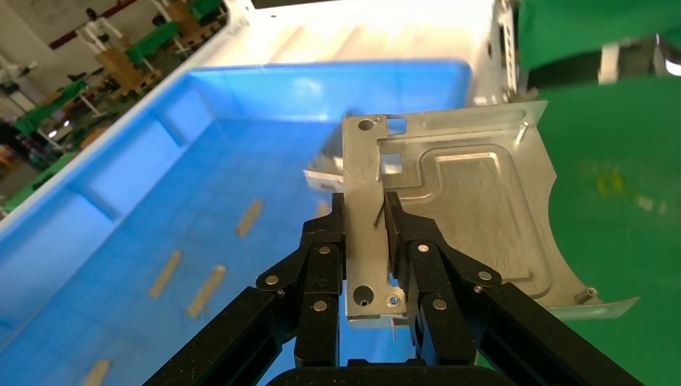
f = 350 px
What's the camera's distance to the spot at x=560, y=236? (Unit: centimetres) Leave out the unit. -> 52.0
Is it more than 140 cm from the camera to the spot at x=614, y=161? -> no
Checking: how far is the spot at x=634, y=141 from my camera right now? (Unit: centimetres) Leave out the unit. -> 58.1
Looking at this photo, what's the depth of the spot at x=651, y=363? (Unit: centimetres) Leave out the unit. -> 38.6
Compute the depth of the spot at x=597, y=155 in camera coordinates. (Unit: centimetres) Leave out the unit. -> 58.9
